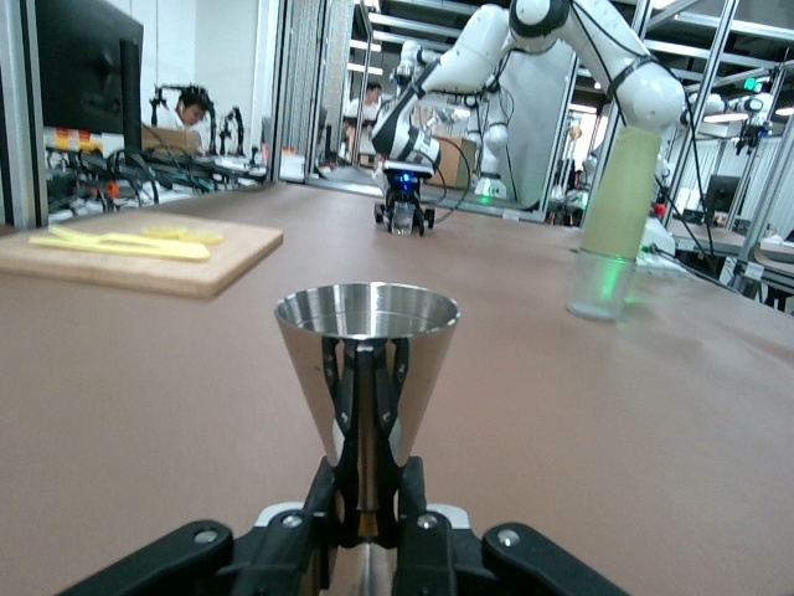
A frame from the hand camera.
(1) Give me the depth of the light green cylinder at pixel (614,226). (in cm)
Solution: About 58.4 cm
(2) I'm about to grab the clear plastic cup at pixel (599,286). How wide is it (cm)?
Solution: About 6.8 cm
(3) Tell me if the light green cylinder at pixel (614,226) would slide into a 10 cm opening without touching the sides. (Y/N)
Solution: Y
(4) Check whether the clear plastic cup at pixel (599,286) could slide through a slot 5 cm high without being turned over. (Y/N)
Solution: N
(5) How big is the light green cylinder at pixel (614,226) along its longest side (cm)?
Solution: About 15.0 cm
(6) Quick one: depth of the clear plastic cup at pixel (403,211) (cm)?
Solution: About 106.2 cm
